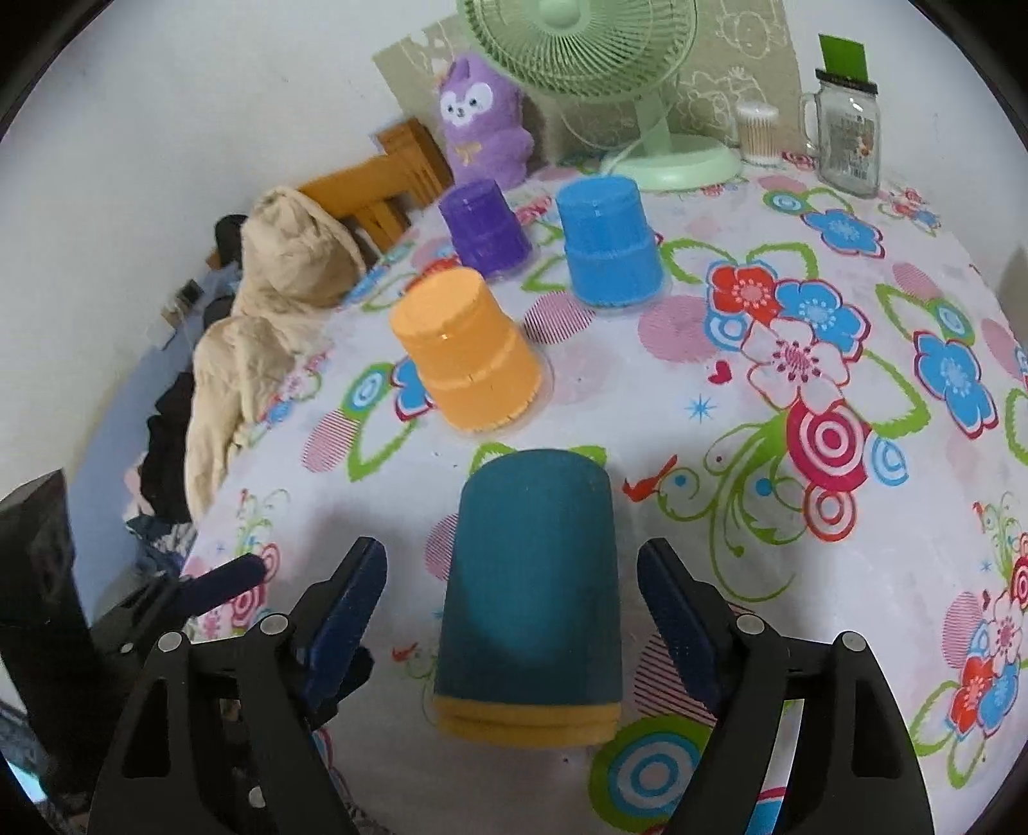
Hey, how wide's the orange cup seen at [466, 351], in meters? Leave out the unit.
0.058
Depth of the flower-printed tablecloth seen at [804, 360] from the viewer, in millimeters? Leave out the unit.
177
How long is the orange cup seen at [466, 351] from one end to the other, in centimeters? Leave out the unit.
9.6
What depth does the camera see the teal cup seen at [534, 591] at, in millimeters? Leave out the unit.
115
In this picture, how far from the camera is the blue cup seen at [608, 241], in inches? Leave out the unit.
8.3
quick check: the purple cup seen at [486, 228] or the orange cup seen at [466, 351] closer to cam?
orange cup
